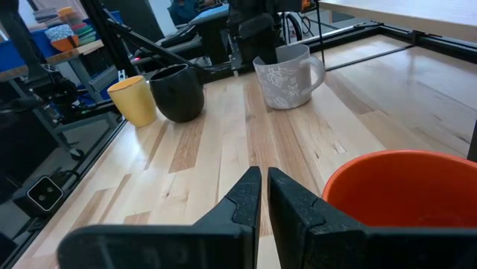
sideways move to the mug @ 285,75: Right 6.6cm
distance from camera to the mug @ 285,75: 42.1cm
